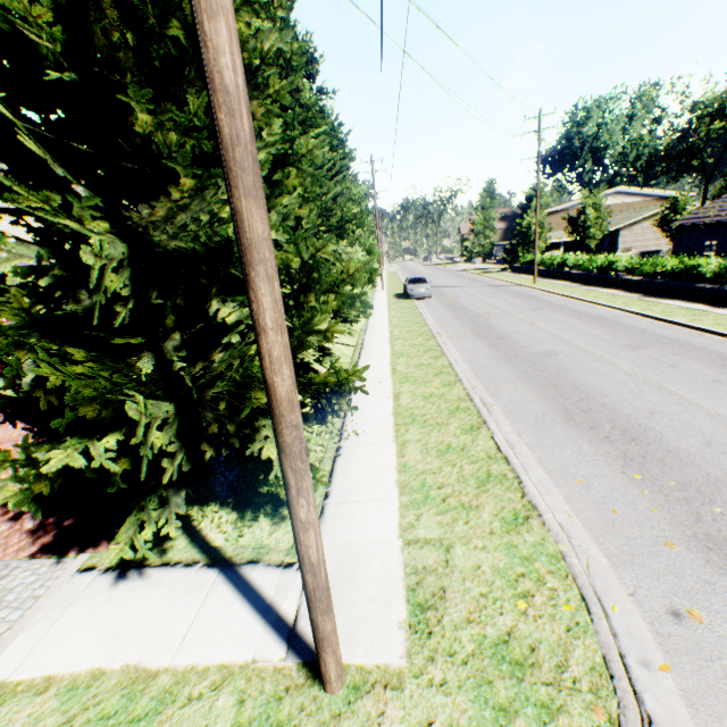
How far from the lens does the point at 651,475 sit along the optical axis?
571 cm

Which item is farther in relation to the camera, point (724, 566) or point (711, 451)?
point (711, 451)

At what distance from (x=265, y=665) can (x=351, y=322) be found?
26.6 ft

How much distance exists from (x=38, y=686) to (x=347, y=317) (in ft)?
28.4

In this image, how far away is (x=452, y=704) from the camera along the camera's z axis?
305cm

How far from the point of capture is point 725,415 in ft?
23.6

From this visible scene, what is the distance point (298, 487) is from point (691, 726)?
3.59m

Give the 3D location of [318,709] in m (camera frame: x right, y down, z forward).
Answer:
(-0.38, 2.97, 3.12)

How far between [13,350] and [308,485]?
313 cm

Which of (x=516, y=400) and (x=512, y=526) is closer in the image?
(x=512, y=526)

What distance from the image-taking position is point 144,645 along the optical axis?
3814 mm

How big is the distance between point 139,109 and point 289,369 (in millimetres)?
3156

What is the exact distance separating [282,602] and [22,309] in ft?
13.1

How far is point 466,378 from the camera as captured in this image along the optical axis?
419 inches

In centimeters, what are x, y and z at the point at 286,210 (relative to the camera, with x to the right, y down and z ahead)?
(-107, -214, 509)

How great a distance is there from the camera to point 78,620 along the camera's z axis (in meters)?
4.19

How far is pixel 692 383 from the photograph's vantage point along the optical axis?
28.6ft

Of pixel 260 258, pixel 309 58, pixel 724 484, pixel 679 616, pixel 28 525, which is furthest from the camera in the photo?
pixel 309 58

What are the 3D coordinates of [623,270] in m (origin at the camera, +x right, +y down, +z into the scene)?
(16.30, -5.81, 22.83)

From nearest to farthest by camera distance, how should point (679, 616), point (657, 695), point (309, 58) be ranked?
point (657, 695) → point (679, 616) → point (309, 58)

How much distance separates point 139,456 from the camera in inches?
159

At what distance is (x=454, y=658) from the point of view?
3391mm

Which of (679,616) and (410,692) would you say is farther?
(679,616)
